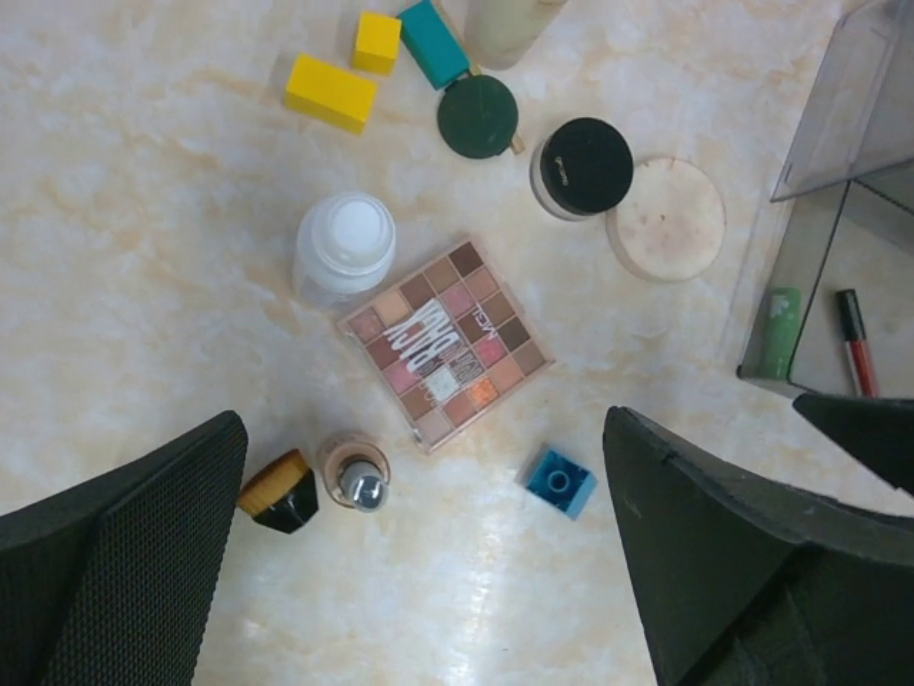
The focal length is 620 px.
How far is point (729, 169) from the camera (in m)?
0.452
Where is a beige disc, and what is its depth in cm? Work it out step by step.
Location: (669, 217)
Edges: (639, 277), (699, 171)
Size in the image = √((699 - 639)² + (277 - 171)²) = 122 px
Real size ≈ 8.8 cm
Distance from the camera = focal length · real size / size in the image = 620 · 8.8 / 122 = 44.7 cm
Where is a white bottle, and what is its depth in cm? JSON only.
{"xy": [349, 235], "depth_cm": 23.3}
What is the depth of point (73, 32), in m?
0.354
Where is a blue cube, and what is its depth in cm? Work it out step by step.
Location: (563, 482)
Edges: (535, 467), (588, 499)
Size in the image = √((588 - 535)² + (499 - 467)²) = 62 px
Real size ≈ 3.8 cm
Distance from the camera = focal length · real size / size in the image = 620 · 3.8 / 62 = 38.0 cm
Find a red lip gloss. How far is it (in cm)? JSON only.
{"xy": [844, 299], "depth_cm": 45.3}
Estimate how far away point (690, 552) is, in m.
0.100
